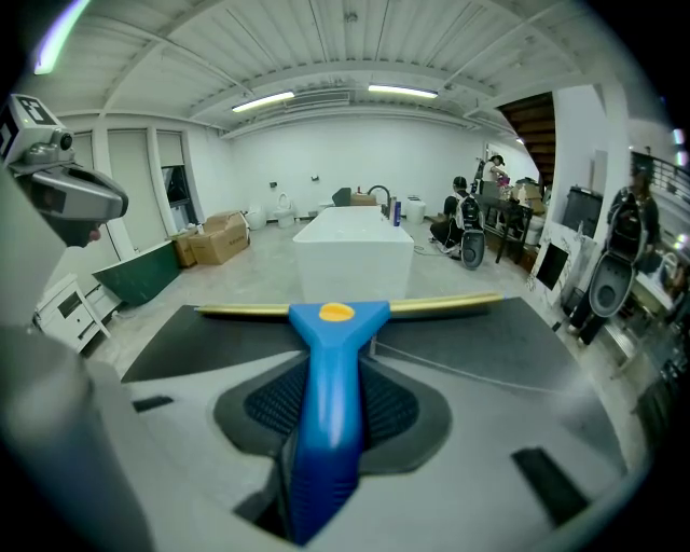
### whats closer to the camera the surface at (193, 208) or the surface at (260, 210)
The surface at (193, 208)

### Could you tell me how far apart the surface at (316, 164) and the surface at (443, 169) really are? Answer in meters.
3.08 meters

### Please estimate how far the surface at (445, 169) lies from the surface at (260, 210). Answer in meters.
4.75 meters

